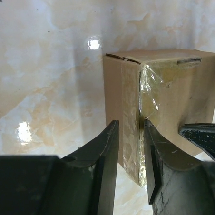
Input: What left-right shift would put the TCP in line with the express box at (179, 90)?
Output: For the express box at (179, 90): 0.042 meters to the right.
